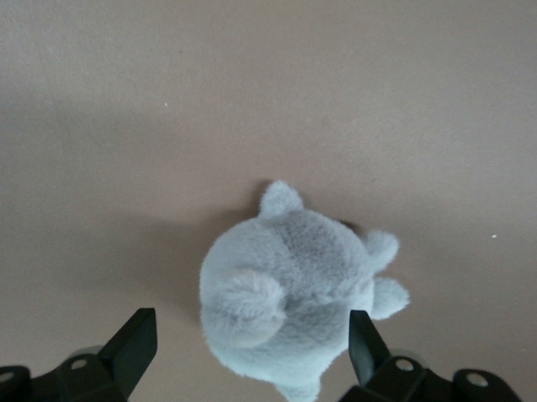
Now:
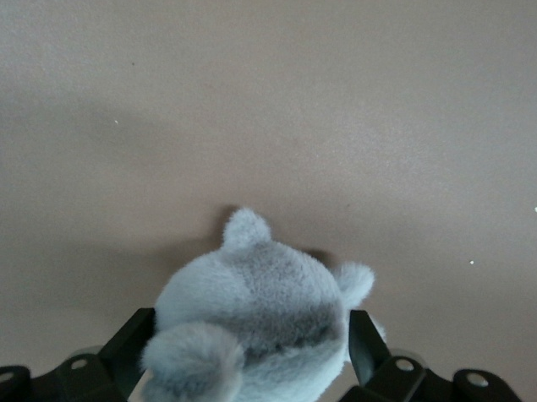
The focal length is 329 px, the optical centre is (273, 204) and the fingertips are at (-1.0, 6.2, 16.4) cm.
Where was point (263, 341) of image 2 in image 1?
[301, 288]
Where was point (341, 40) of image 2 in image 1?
[367, 25]
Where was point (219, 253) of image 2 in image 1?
[258, 219]
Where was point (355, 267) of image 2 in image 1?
[381, 234]
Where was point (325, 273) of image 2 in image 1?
[353, 237]
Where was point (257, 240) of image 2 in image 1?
[291, 208]
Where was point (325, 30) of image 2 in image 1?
[352, 16]
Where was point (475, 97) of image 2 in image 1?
[497, 76]
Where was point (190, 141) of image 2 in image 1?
[230, 121]
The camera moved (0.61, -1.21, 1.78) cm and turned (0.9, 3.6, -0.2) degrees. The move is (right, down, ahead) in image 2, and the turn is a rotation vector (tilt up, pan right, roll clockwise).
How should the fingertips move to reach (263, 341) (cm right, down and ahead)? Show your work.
Match in image 1: (301, 288)
Lens distortion: small
Corrected for the turn = (301, 288) rotated by (-0.9, -3.6, 0.2) degrees = (280, 293)
Disparity in y = 293 − 341 = -48 px
Pixels from centre = 293 − 204 = 89 px
Depth = (focal length × move down − pixels from centre × move ahead) / disparity = (329 × (-1.21) − 89 × 1.78) / (-48) = (-398.09 − 158.42) / (-48) = -556.51 / (-48) = 11.6 cm
Right of the camera = (x − centre x) × depth / focal length = (263 − 273) × 11.6 / 329 = -0.4 cm
Down from the camera = (y − centre y) × depth / focal length = (341 − 204) × 11.6 / 329 = 4.8 cm
From the fingertips = (right, down, depth) − fingertips = (-0.4, 4.8, 11.6) − (-1.0, 6.2, 16.4) = (0.6, -1.4, -4.8) cm
Between the fingers? maybe
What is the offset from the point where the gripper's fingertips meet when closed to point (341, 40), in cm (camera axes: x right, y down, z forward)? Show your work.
Match in image 1: (367, 25)
Lens distortion: small
Corrected for the turn = (367, 25) rotated by (-0.9, -3.6, 0.2) degrees = (345, 35)
Disparity in y = 35 − 40 = -5 px, too small to triangulate
Depth ≈ 16.9 cm
Right of the camera = (x − centre x) × depth / focal length = (341 − 273) × 16.9 / 329 = 3.5 cm
Down from the camera = (y − centre y) × depth / focal length = (40 − 204) × 16.9 / 329 = -8.4 cm
From the fingertips = (right, down, depth) − fingertips = (3.5, -8.4, 16.9) − (-1.0, 6.2, 16.4) = (4.5, -14.6, 0.5) cm
Between the fingers? no
